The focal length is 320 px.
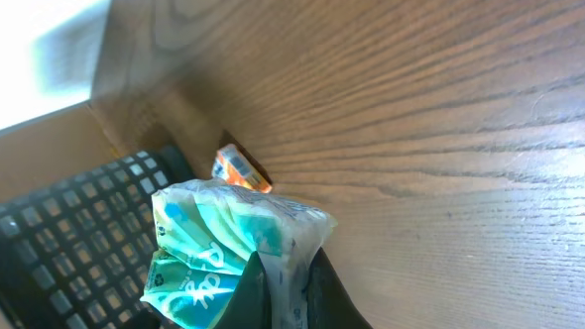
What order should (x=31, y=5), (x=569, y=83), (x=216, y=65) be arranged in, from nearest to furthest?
(x=569, y=83) → (x=216, y=65) → (x=31, y=5)

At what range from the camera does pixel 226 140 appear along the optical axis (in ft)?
1.30

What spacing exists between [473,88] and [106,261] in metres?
0.45

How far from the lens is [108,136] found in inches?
32.04

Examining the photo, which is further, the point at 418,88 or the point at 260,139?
the point at 260,139

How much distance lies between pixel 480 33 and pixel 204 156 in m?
0.38

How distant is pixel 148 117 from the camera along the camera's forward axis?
54.8 centimetres

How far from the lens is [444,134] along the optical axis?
8.07 inches

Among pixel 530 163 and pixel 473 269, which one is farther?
pixel 473 269

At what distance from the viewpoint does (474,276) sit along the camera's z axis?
0.24 meters

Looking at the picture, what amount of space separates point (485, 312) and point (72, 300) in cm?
43.9

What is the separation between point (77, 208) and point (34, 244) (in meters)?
0.06

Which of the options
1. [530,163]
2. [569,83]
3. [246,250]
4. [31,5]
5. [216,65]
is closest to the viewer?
[246,250]

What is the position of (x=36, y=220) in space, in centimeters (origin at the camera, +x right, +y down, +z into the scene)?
(-31.2, 6.8, 37.6)

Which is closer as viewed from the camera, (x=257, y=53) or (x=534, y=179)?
(x=534, y=179)

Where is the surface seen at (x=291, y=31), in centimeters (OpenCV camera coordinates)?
(-0.1, -10.4, 24.8)

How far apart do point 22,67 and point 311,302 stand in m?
0.68

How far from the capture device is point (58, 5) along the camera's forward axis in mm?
414

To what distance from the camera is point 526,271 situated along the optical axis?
0.21 metres

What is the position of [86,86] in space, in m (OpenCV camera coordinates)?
(-0.474, -0.179, 0.714)

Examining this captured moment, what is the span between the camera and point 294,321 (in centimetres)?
7.9

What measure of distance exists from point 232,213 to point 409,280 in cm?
25.0

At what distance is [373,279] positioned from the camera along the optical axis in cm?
33.0
